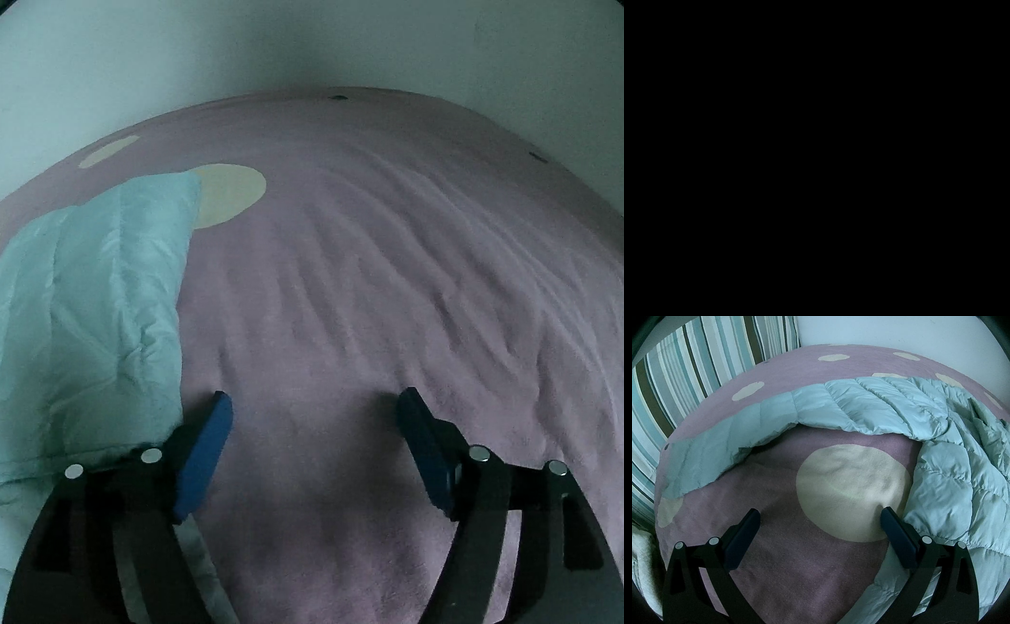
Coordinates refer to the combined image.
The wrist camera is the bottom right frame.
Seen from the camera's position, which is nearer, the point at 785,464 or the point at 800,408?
the point at 785,464

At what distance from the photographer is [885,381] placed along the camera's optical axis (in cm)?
18.7

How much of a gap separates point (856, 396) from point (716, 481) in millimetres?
195

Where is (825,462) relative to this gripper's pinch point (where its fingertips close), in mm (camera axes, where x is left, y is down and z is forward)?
(-6, -42, 1)

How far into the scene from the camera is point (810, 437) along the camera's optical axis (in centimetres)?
15.3

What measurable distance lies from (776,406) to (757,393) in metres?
0.14

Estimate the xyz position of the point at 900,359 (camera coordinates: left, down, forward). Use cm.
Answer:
(-25.8, -35.4, 31.2)

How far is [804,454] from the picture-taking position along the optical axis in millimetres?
140

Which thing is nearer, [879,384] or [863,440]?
[863,440]

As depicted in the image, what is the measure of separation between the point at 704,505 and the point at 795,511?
4.48 inches

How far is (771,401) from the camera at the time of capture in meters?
0.19

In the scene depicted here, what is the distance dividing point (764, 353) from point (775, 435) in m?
0.74

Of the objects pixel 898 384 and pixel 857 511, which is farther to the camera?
pixel 898 384

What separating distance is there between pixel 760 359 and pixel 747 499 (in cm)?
76.5

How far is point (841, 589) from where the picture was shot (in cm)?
7.2

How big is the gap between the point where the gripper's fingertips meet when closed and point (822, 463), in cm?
4.1

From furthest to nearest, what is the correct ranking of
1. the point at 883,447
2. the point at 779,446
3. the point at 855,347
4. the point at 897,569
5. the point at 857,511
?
the point at 855,347 > the point at 779,446 > the point at 883,447 > the point at 857,511 > the point at 897,569

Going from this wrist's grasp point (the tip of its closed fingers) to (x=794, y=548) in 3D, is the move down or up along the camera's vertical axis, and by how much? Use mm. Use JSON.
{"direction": "down", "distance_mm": 21}

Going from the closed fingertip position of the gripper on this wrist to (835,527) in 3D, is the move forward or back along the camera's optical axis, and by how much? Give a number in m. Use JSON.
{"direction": "back", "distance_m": 0.032}

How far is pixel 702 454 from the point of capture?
0.15 meters

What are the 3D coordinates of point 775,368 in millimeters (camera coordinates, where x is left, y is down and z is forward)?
(143, -332, 378)

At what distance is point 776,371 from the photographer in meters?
0.34

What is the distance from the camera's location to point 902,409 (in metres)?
0.13

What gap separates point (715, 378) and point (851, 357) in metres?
0.57

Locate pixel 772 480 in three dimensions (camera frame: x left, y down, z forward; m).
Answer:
(0.043, 0.009, 0.129)

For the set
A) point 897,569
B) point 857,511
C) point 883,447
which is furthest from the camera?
point 883,447

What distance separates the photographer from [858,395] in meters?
0.16
